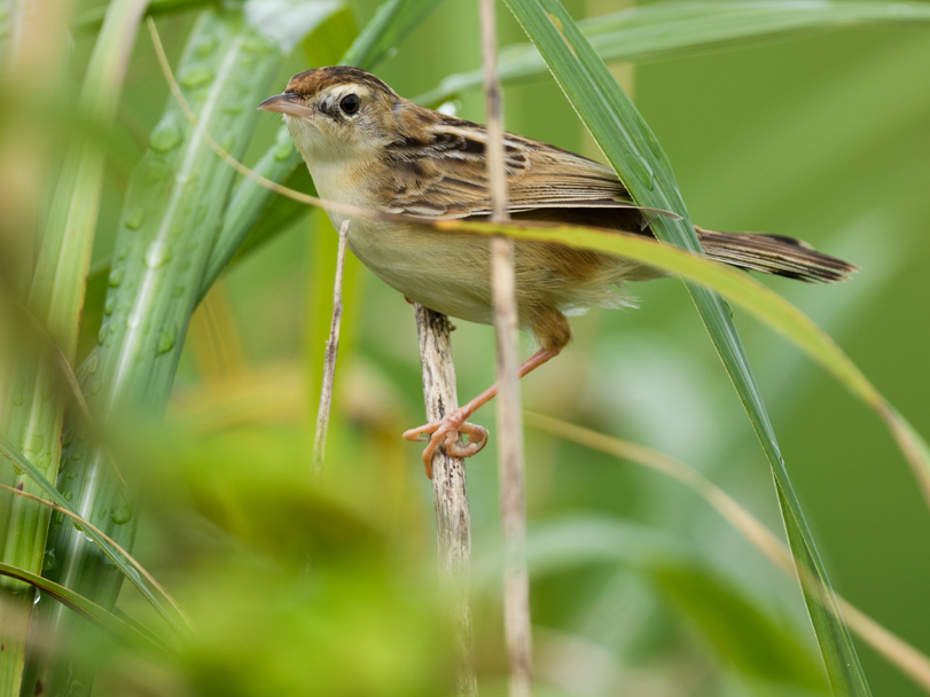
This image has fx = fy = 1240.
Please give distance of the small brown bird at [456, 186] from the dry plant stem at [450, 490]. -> 2.8 inches
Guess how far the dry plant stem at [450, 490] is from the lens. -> 7.3 inches
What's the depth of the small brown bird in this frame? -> 9.3 inches
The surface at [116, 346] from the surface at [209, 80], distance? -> 2.2 inches
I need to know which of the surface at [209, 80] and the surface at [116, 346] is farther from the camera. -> The surface at [209, 80]
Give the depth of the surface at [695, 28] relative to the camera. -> 7.9 inches
